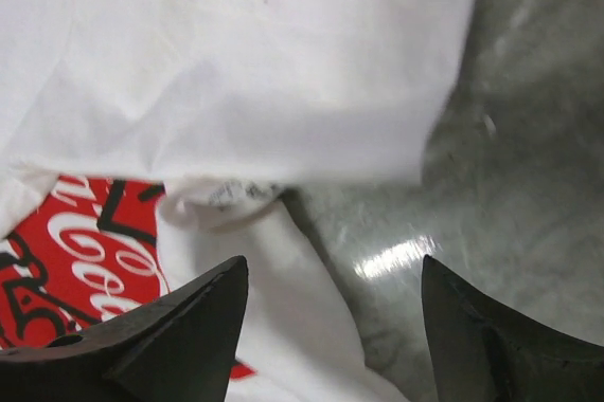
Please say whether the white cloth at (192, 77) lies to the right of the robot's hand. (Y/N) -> N
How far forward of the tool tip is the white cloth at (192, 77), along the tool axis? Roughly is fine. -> 0.11 m
